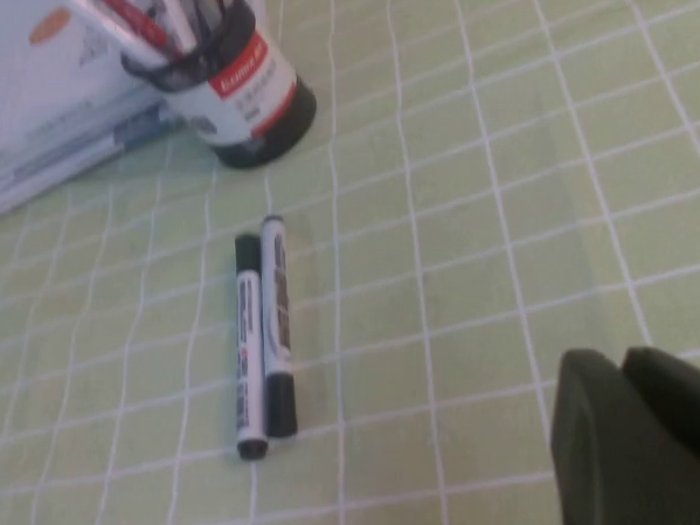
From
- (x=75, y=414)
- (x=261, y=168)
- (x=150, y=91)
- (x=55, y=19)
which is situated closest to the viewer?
(x=75, y=414)

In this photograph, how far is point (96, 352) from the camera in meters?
0.450

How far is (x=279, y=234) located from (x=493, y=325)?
5.78 inches

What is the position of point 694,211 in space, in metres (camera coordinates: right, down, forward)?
(0.152, -0.023, 0.318)

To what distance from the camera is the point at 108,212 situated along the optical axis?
1.762 ft

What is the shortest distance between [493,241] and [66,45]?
0.426 m

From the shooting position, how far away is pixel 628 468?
3.33 inches

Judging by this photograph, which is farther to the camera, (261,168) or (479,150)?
(261,168)

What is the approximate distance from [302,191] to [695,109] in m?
0.223

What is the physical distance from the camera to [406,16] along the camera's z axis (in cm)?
50.6

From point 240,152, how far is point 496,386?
0.247m

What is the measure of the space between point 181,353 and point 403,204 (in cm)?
15.6

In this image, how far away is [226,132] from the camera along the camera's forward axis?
0.460m

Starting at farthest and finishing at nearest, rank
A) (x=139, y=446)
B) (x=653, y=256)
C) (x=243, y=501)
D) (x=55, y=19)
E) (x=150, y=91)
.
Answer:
(x=55, y=19) → (x=150, y=91) → (x=139, y=446) → (x=243, y=501) → (x=653, y=256)

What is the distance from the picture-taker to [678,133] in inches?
13.55

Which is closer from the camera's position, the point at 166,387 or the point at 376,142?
the point at 166,387

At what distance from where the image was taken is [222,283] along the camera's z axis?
0.432m

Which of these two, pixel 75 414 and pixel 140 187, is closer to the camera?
pixel 75 414

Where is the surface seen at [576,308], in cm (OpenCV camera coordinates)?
(10.1, 2.0, 31.7)

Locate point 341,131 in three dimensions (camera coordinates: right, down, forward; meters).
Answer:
(-0.005, -0.086, 0.464)

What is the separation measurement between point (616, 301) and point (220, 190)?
0.280m

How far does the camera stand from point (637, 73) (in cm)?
37.7

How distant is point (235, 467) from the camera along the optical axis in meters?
0.352
